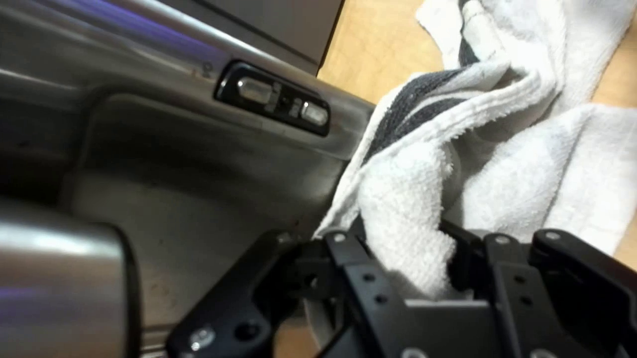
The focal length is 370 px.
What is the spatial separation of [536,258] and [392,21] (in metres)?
0.262

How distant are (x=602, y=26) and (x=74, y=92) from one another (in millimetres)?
245

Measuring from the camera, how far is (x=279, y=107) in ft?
0.476

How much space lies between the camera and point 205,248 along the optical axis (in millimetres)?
160

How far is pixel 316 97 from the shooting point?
157 mm

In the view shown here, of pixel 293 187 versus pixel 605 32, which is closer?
pixel 293 187

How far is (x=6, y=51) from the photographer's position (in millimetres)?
97

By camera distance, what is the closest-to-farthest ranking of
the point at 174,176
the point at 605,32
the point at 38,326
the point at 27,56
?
the point at 38,326 < the point at 27,56 < the point at 174,176 < the point at 605,32

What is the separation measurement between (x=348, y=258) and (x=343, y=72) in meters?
0.285

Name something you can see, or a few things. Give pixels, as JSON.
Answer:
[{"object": "white towel", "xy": [517, 183]}]

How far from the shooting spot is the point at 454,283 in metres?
0.131

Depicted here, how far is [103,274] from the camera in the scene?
0.247 feet

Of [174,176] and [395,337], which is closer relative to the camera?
[395,337]

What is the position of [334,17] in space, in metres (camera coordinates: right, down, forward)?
(0.014, -0.169, 0.379)

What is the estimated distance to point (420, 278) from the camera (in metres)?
0.124

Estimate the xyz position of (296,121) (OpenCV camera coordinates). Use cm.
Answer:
(-1.0, -2.5, 15.2)

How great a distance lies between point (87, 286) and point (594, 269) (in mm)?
128

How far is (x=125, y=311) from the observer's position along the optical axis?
0.244 feet
